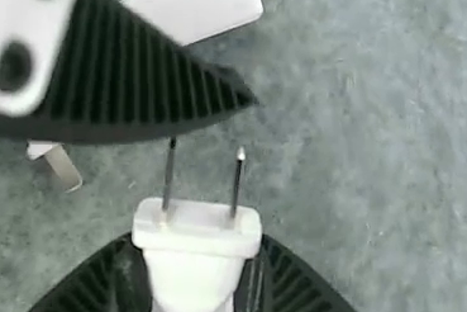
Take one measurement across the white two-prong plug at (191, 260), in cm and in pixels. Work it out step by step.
Physical size ≈ 2.5 cm
Opposite edges: (133, 233), (238, 282)
Apparent size = √((238 − 133)² + (282 − 233)²) = 116 px
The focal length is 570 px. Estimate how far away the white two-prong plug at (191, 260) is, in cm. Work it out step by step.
Depth = focal length × physical size ÷ apparent size = 570 × 2.5 ÷ 116 = 12.3 cm
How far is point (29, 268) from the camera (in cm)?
20.2
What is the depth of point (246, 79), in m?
0.221
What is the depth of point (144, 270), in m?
0.122
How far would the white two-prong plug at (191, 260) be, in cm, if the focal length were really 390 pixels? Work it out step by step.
Depth = focal length × physical size ÷ apparent size = 390 × 2.5 ÷ 116 = 8.4 cm
